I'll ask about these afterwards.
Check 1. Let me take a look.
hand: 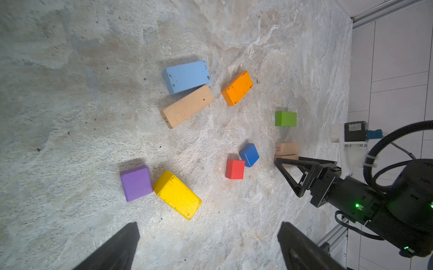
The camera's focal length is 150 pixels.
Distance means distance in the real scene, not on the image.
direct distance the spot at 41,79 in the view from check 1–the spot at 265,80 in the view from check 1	12.7 inches.
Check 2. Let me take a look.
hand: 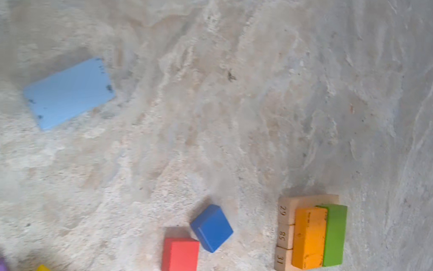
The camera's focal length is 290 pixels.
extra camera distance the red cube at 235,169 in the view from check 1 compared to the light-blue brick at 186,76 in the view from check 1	2.2 inches.
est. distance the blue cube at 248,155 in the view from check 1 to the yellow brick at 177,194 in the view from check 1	5.7 inches.
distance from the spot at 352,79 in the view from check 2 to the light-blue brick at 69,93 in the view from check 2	12.9 inches.
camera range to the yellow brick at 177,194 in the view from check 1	7.2 inches.
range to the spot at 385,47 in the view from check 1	21.1 inches.
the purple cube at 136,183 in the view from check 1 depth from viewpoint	6.7 inches.
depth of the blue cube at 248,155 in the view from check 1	10.6 inches.
